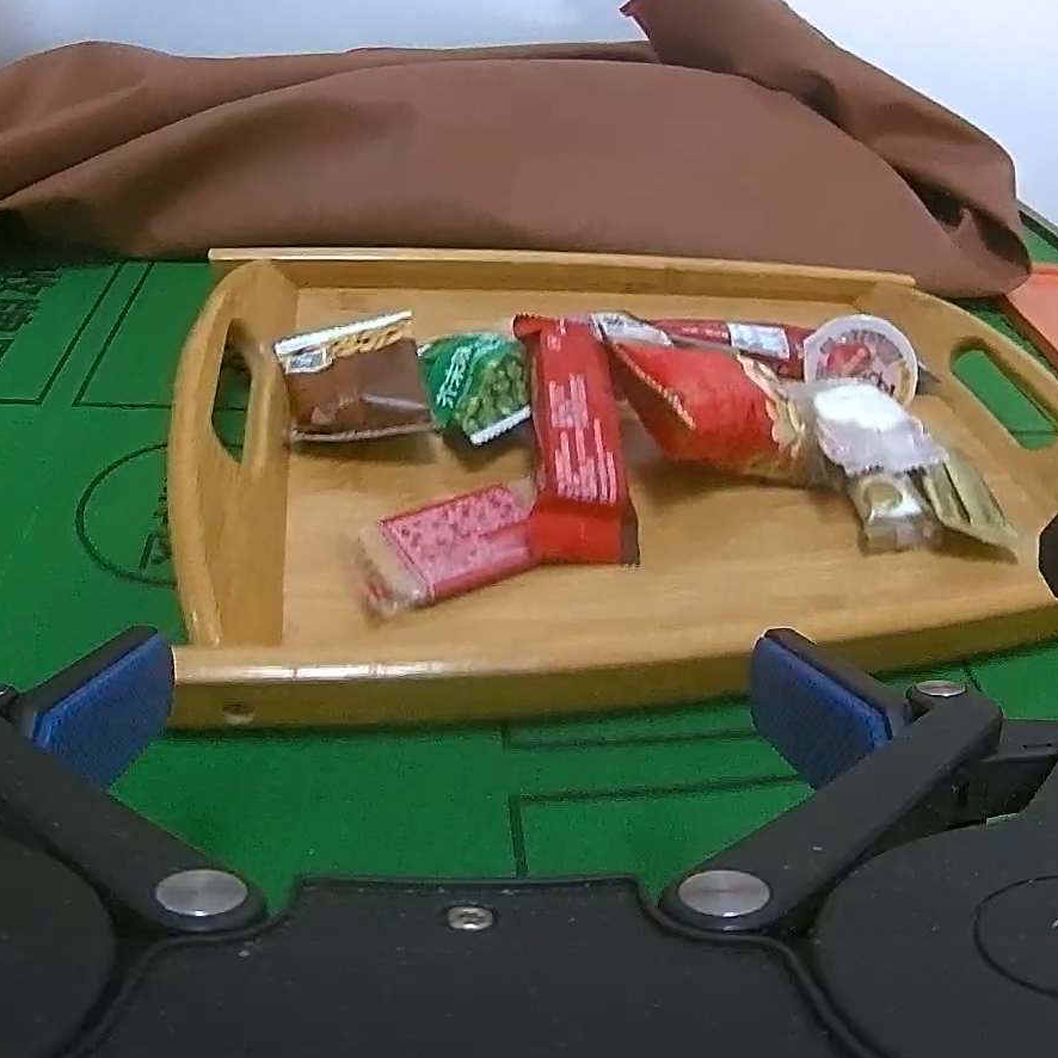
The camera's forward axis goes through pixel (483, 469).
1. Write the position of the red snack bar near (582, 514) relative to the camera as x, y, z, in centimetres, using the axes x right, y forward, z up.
[3.4, 27.1, -2.9]
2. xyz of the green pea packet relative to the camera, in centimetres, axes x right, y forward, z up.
[0.2, 31.2, 1.6]
